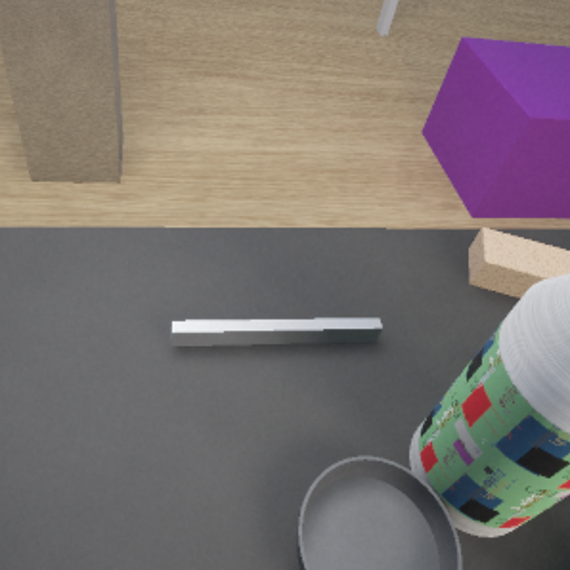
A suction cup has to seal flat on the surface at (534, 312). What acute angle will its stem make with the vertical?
about 60 deg
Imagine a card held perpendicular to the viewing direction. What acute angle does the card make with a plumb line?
about 49 deg
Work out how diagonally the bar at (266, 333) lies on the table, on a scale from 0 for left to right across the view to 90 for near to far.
about 9 deg
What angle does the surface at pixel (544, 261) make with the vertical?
about 90 deg
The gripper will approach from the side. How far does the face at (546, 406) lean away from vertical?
about 0 deg
